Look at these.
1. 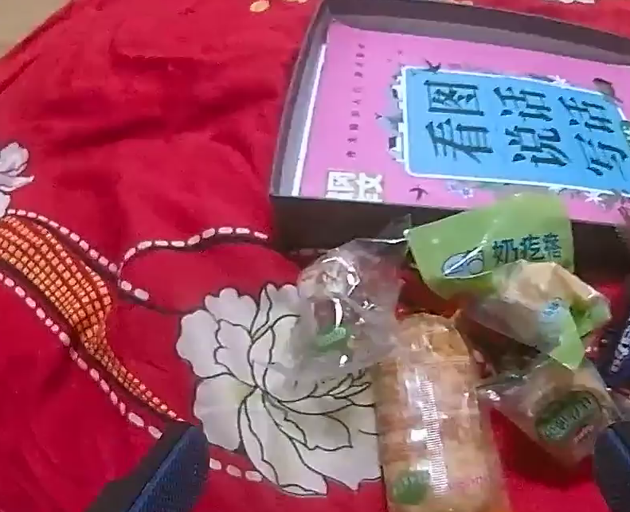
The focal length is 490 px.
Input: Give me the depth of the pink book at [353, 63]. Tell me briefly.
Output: About 336 mm.
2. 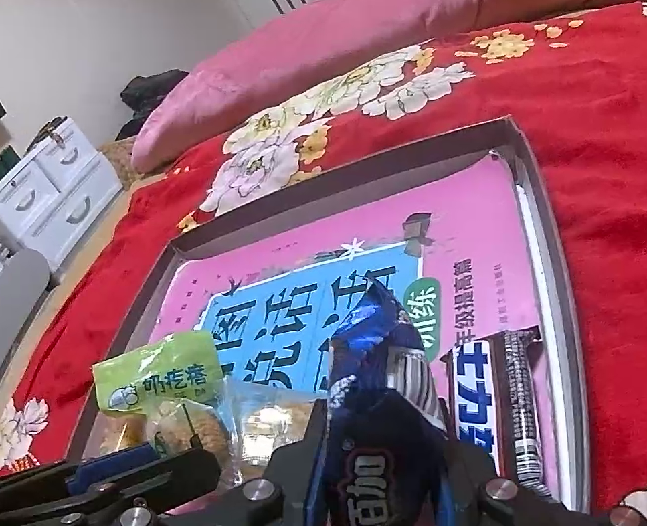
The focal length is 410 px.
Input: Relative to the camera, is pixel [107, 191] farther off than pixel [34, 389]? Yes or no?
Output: Yes
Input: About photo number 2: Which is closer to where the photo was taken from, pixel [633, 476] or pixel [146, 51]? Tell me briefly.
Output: Pixel [633, 476] is the nearer one.
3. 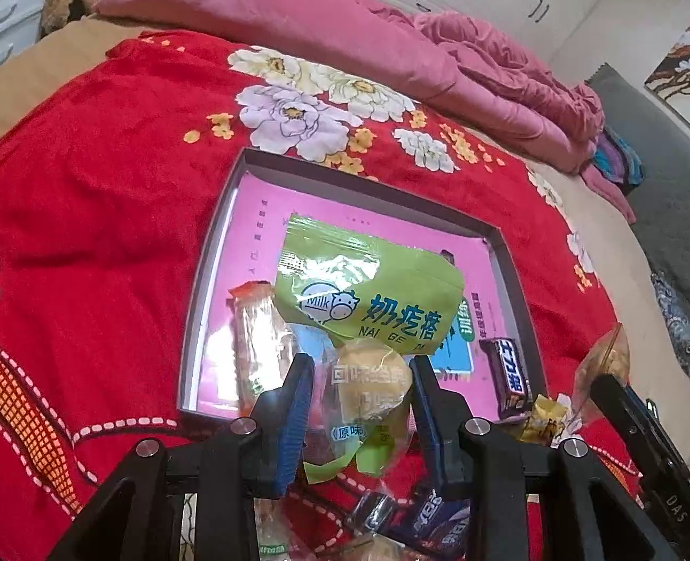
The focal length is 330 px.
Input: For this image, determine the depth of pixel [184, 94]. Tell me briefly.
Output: The depth is 319 mm.
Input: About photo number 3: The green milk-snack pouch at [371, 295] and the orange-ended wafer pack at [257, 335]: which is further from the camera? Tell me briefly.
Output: the orange-ended wafer pack
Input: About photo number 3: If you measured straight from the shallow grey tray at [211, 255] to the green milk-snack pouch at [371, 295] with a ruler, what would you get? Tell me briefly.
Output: Estimated: 160 mm.
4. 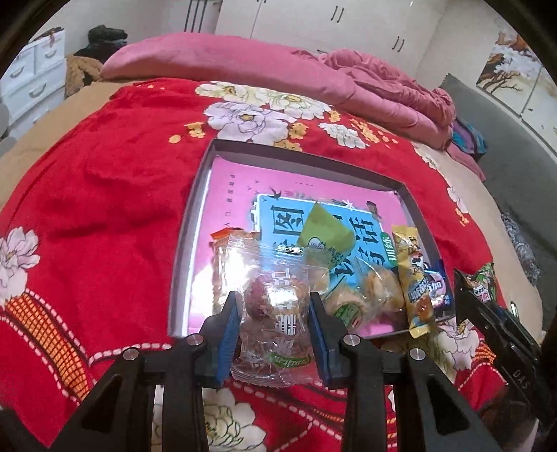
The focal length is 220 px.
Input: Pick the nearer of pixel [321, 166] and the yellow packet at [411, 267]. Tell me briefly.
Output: The yellow packet at [411, 267] is closest.
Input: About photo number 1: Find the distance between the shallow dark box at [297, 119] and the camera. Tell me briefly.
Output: Roughly 281 mm from the viewpoint.
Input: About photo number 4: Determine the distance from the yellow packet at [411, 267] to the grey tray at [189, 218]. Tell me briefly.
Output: Straight line: 213 mm.
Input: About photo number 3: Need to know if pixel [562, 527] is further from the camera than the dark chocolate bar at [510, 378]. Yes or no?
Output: No
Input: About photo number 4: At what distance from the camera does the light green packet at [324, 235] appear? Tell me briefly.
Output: I'd say 164 mm.
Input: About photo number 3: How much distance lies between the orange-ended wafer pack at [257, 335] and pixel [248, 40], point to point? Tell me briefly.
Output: It's about 529 mm.
